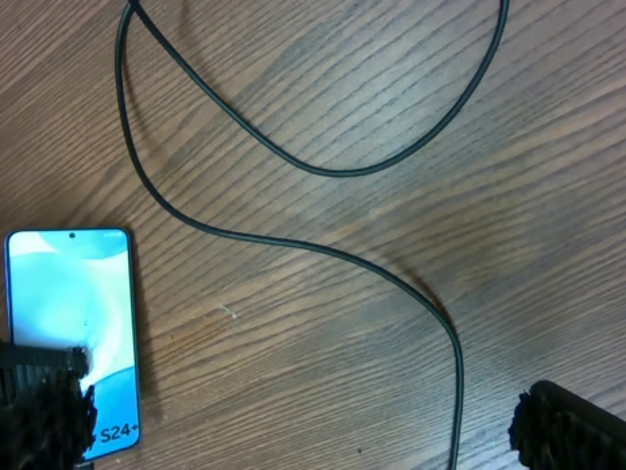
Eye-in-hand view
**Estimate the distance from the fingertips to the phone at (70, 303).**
Estimated at 27.4 centimetres.

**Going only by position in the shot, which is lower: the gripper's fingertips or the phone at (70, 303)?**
In the shot, the gripper's fingertips appear lower than the phone at (70, 303).

